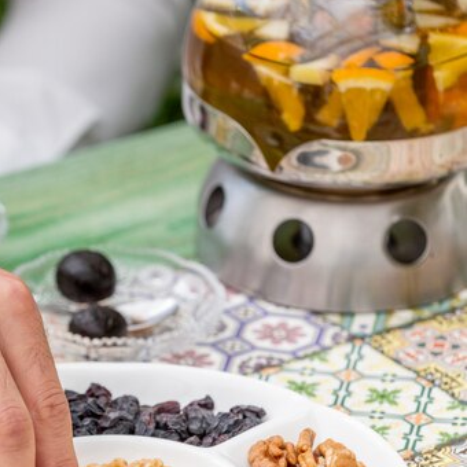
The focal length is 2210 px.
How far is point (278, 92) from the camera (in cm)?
107.3
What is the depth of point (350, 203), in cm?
110.9
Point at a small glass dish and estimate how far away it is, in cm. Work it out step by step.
Location: (128, 290)
Edge pixels: (37, 304), (224, 301)
Size in the image = √((224 - 37)² + (304 - 301)²) = 187 px
Actual size ≈ 9.5 cm
Depth = focal length · actual size / size in the image = 2210 · 9.5 / 187 = 112.3 cm
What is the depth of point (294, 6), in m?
1.078
